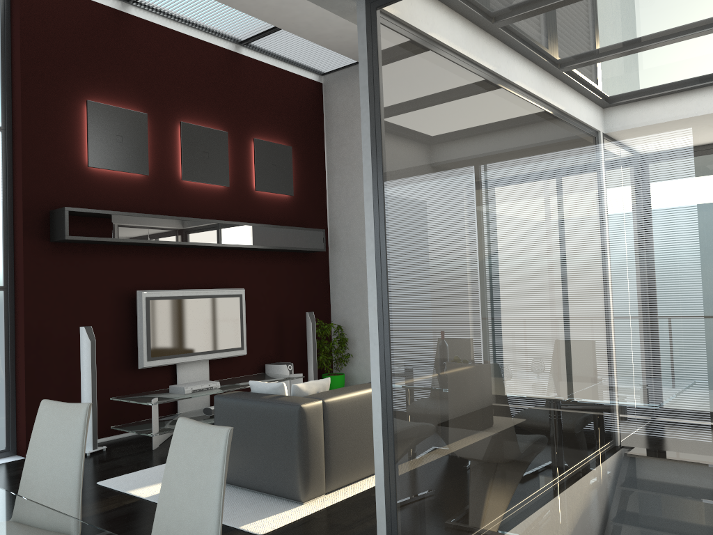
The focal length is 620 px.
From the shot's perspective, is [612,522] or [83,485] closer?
[612,522]

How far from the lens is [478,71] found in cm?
244

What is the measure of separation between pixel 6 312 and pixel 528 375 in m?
5.21

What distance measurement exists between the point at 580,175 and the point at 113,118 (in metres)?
5.52

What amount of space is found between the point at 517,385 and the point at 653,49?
1.25 metres

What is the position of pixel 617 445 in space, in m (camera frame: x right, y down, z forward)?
(0.88, 0.60, 2.09)

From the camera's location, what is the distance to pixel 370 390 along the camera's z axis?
4.63 meters

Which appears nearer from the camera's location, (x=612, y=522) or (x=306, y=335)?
(x=612, y=522)

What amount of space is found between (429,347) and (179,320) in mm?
4730

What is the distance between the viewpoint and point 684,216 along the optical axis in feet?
6.46

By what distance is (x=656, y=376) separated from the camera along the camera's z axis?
202 centimetres

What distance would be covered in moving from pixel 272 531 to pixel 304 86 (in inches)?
261

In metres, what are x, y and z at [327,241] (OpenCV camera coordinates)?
(-0.42, -0.38, 8.99)

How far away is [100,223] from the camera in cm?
630

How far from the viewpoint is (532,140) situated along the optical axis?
7.52 feet

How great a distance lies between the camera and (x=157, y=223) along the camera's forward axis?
6.48 meters

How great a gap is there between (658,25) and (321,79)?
7.49 metres

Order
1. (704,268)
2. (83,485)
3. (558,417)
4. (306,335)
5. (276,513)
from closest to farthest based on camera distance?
(704,268)
(558,417)
(276,513)
(83,485)
(306,335)

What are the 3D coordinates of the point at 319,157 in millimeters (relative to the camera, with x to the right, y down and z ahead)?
(-540, -1590, 8953)

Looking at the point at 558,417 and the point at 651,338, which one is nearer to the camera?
the point at 651,338

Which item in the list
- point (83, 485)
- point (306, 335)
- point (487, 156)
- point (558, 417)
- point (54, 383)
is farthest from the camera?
point (306, 335)

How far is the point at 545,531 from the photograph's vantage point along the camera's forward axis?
225 cm

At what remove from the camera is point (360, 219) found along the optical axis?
8.63 m
